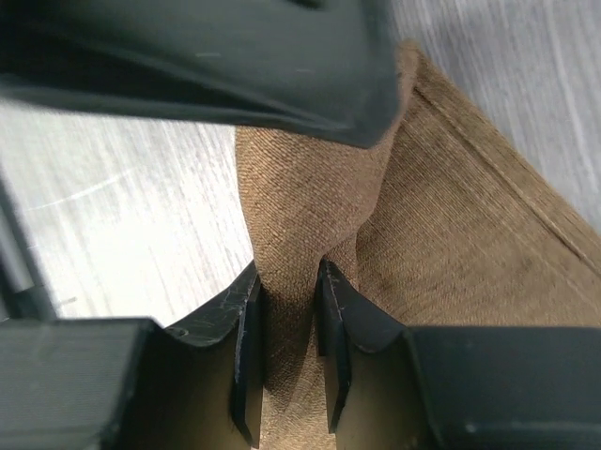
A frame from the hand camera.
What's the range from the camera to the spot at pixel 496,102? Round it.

Approximately 13 centimetres.

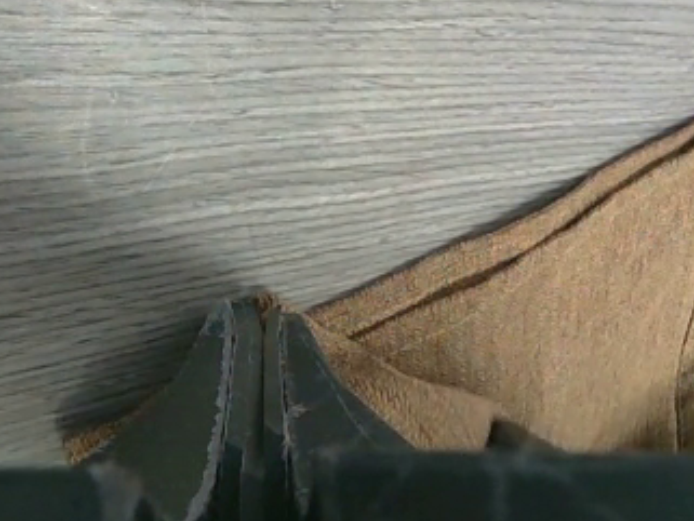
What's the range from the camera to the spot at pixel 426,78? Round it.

Approximately 16 centimetres.

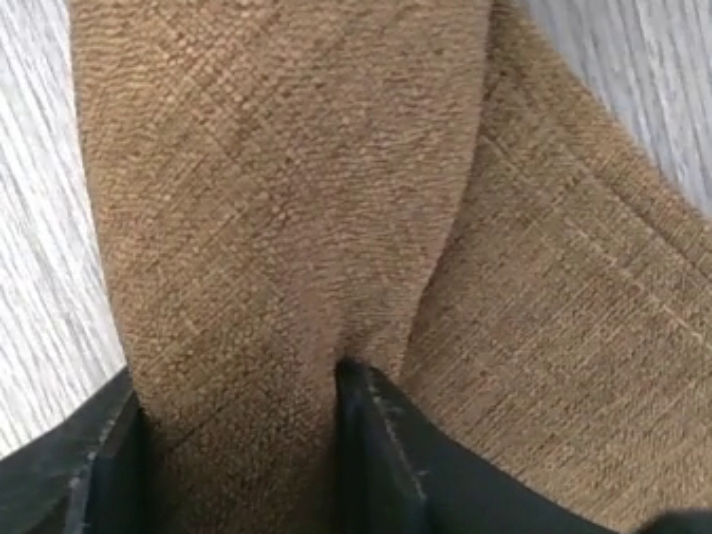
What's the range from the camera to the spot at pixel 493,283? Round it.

Approximately 14 centimetres.

